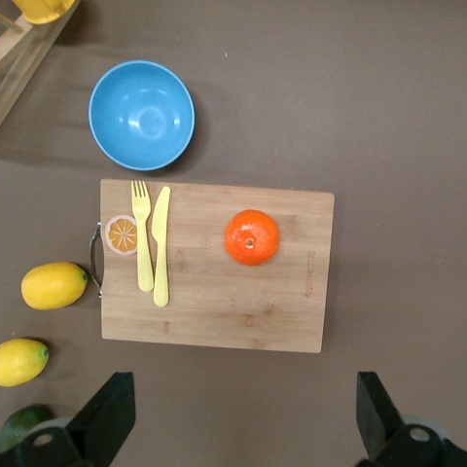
The wooden cutting board at (227, 304) is how far from the camera? (Unit: mm)
Answer:
553
Is the target, the wooden cutting board at (227, 304), left or right of where the fingers are?
Answer:
left
How close are the fingertips to the orange at (251, 233), distance-wise? (Unit: mm)
Answer:
318
